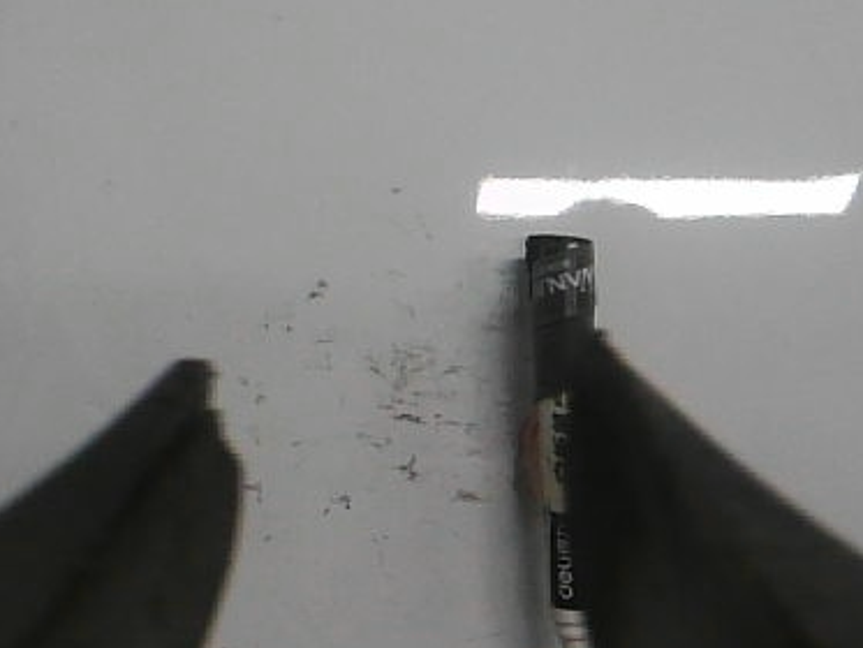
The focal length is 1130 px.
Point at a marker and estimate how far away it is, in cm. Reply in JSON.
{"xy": [558, 260], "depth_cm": 34.8}
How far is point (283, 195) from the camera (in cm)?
37.6
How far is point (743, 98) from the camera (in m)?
0.380
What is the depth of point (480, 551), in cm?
37.0
